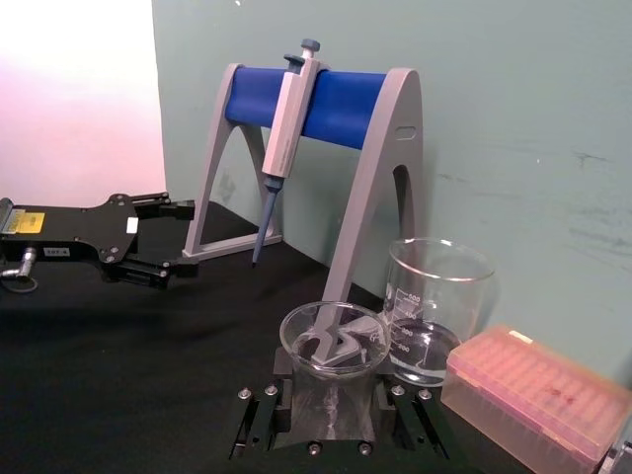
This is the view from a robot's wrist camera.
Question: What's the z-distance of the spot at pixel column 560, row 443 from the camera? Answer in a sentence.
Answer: The camera is separated from the spot at pixel column 560, row 443 by 26.8 cm.

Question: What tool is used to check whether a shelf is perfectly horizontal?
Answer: A spirit level

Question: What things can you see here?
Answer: There are two glass beakers, a pipette on a stand, a clear box with a pink lid, and black robotic grippers.

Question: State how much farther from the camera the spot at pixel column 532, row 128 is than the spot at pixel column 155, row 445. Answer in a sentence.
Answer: How much farther the spot at pixel column 532, row 128 is than the spot at pixel column 155, row 445 from the camera: 5.0 cm.

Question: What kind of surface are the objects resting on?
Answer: A black tabletop or cloth

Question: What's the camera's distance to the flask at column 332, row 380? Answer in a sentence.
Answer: The range from the camera to the flask at column 332, row 380 is 14.1 cm.

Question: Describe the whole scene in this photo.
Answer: A pipette hangs on a grey and blue stand on a black surface, with a second robotic gripper reaching in from the left. In the foreground, black gripper jaws are around a clear glass beaker, and another beaker with some clear liquid stands behind it. A clear box with a pink lid sits at the right, in front of a pale grey-green wall.

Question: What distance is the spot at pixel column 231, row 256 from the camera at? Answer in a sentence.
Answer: In this image, the depth of the spot at pixel column 231, row 256 is roughly 59.4 cm.

